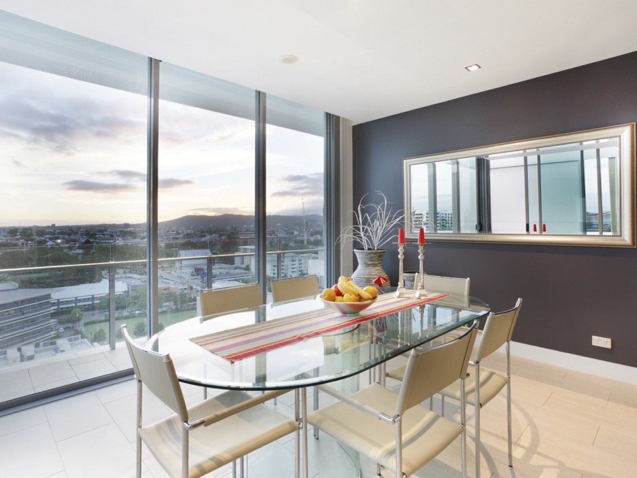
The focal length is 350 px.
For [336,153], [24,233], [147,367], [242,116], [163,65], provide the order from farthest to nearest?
[336,153] > [242,116] > [163,65] > [24,233] > [147,367]

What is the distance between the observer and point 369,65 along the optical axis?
314 cm

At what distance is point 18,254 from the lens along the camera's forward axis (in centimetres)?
258

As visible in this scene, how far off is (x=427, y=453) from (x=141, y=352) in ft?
3.68

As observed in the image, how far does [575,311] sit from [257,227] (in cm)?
320

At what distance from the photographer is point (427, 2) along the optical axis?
2243 millimetres

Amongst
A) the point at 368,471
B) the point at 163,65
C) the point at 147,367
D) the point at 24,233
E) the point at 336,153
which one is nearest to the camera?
the point at 147,367

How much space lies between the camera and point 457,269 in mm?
4039

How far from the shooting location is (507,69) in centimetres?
324

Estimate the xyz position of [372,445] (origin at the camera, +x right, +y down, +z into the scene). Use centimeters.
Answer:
(21, 80, 138)

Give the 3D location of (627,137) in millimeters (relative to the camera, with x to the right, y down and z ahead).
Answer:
(2546, -834, 2954)

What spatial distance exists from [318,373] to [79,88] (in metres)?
2.95

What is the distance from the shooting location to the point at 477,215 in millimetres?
3826

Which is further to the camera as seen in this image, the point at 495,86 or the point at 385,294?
the point at 495,86

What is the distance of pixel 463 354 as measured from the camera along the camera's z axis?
1415 millimetres

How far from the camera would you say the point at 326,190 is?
475 cm

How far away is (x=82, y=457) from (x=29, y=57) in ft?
9.13

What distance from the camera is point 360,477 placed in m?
1.89

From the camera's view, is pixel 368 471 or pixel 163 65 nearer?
pixel 368 471

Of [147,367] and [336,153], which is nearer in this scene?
[147,367]

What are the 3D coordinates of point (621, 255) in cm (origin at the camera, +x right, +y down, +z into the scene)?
(256, 14, 303)

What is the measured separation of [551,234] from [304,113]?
3035 mm

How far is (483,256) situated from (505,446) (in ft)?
6.93
